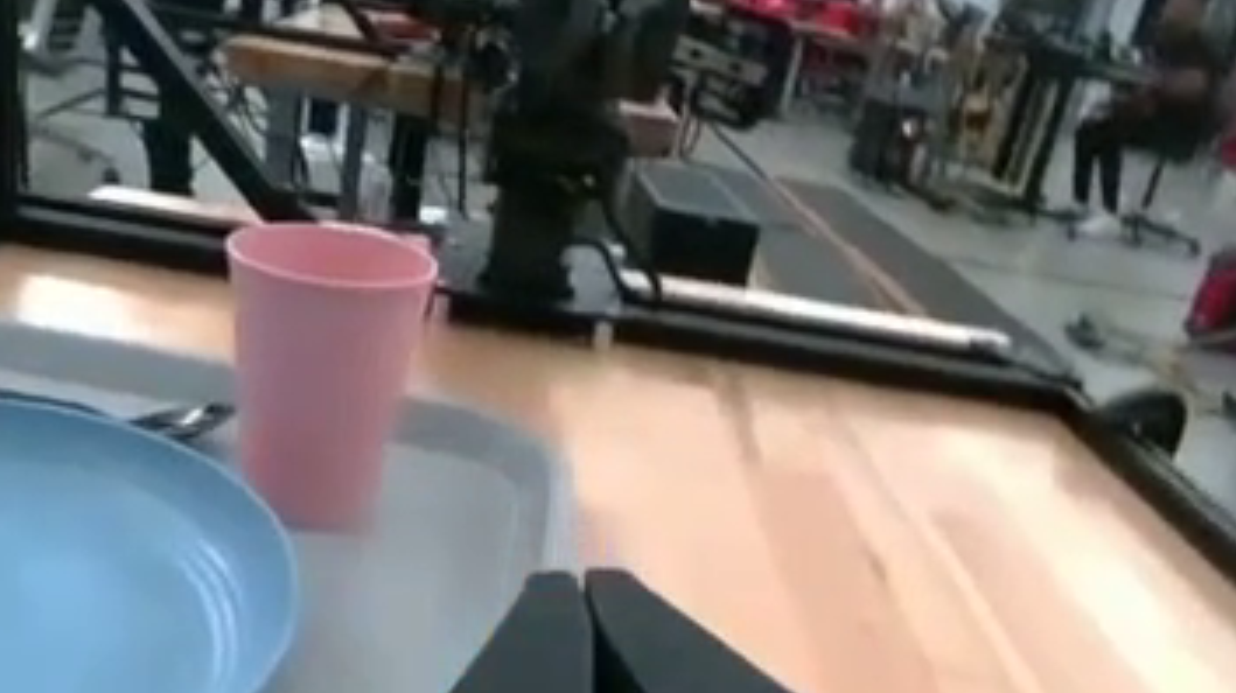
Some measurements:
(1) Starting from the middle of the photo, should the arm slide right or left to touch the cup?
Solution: Left
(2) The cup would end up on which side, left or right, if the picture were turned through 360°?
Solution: Left
